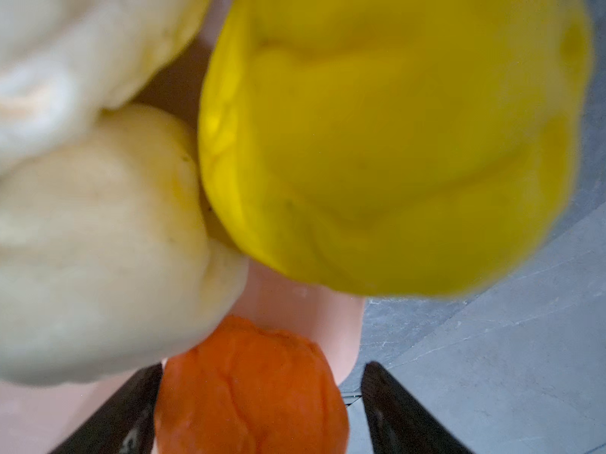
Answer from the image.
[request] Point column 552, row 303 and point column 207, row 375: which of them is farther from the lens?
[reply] point column 552, row 303
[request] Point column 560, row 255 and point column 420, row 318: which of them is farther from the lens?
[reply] point column 560, row 255
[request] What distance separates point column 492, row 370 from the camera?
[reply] 0.438 m
